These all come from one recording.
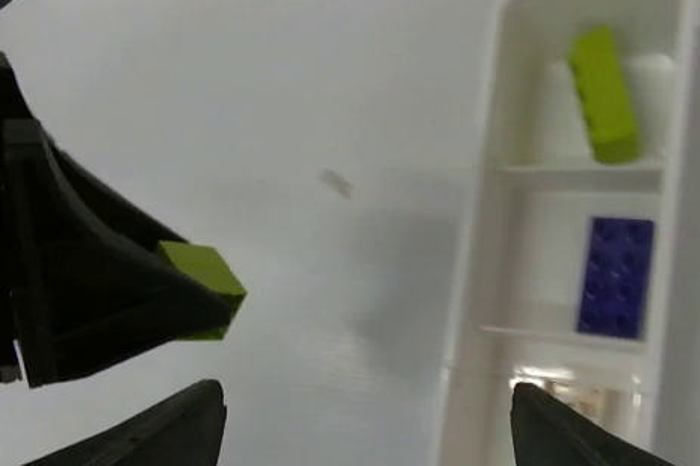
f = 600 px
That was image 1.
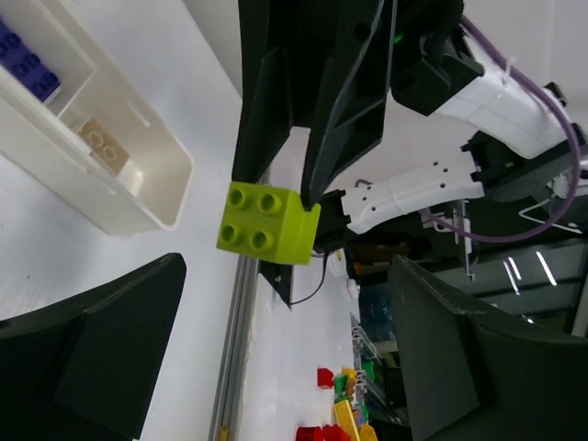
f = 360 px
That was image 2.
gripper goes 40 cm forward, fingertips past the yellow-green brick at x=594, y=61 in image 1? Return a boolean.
true
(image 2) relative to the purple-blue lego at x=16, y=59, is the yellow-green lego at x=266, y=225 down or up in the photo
down
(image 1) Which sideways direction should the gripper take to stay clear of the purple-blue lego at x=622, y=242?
left
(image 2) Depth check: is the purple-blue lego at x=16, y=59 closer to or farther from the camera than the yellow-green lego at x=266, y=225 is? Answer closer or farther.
farther
